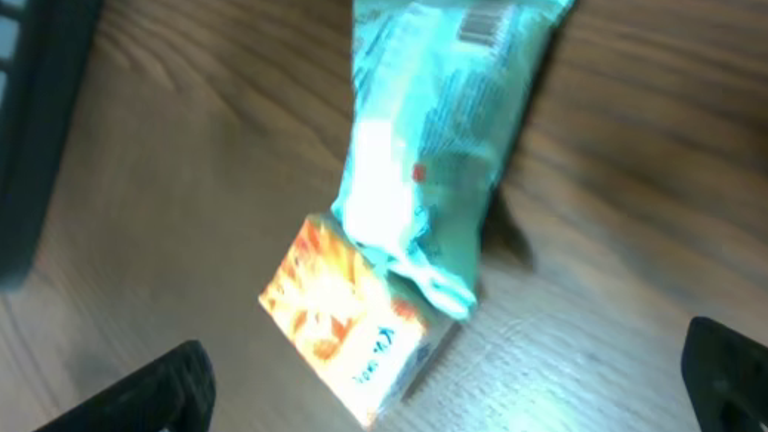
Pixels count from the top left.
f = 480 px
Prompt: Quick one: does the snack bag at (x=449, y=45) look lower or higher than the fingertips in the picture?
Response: Higher

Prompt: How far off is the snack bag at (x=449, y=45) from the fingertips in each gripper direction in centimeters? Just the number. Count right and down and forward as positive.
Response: [+0.5, -5.1, +9.3]

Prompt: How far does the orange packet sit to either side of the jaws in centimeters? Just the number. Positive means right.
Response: -2.6

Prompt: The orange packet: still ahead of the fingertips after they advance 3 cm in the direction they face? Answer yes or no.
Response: Yes

